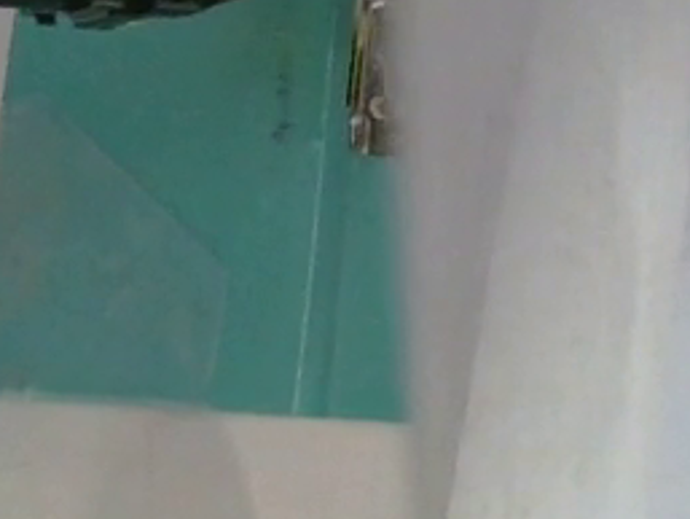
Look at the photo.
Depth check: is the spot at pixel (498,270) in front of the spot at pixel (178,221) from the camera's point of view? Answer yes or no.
yes
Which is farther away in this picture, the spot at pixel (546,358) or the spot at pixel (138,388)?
the spot at pixel (138,388)
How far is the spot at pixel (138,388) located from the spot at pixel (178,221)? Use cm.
It's about 7.8 cm.
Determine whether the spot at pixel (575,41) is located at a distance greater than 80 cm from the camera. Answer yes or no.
no
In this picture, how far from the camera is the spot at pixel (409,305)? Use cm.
About 40.6 cm from the camera.
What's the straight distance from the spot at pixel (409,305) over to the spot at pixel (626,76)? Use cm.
Roughly 11.9 cm in a straight line.
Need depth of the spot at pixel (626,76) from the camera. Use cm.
About 35.8 cm from the camera.
